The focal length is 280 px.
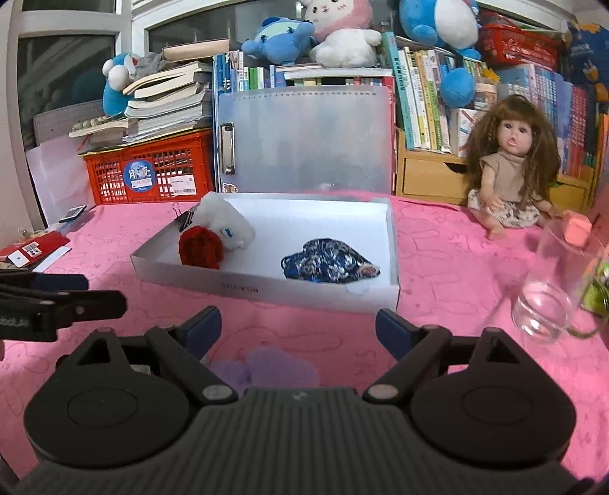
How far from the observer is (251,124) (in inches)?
19.37

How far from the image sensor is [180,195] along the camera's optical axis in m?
0.571

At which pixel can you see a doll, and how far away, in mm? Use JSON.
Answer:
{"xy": [510, 179], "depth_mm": 377}

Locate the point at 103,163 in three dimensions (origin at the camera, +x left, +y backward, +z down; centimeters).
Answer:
(49.5, -56.7, -19.6)

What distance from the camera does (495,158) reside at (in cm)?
38.4

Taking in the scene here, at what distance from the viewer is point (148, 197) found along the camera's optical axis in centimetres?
58.8

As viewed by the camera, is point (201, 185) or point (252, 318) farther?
point (201, 185)

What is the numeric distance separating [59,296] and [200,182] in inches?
18.20

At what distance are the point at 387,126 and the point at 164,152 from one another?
1.471ft

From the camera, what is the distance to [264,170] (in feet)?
1.709

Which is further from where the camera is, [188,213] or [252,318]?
[188,213]

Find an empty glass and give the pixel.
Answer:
(552, 293)

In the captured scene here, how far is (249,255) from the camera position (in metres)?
0.350

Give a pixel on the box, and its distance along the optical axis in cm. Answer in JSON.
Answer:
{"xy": [267, 293], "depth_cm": 26.5}

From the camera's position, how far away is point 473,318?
0.232 m

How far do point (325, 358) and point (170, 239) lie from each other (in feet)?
0.913

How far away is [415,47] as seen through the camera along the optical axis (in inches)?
17.56

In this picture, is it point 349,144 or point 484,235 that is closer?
point 484,235

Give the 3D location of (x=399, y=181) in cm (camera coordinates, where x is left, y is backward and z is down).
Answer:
(-18.9, -51.2, -11.5)
